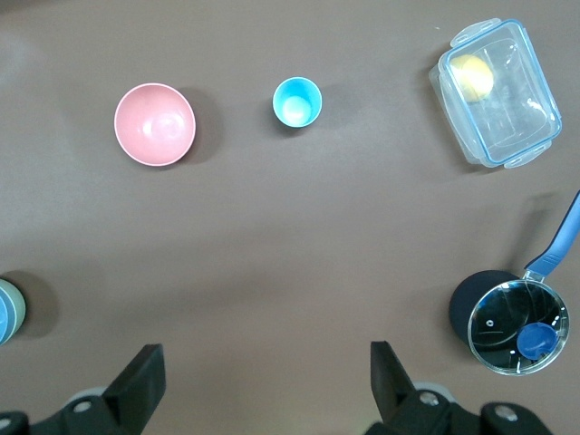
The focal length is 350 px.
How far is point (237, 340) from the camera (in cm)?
67.6
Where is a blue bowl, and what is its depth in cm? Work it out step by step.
Location: (296, 101)
Edges: (297, 77), (297, 127)
Size in pixels = 127 - 77 = 50 px
Actual size ≈ 8.5 cm
Depth = focal length * actual size / size in pixels = 350 * 8.5 / 50 = 59.5 cm
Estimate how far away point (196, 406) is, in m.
0.69
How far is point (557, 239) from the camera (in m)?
0.56
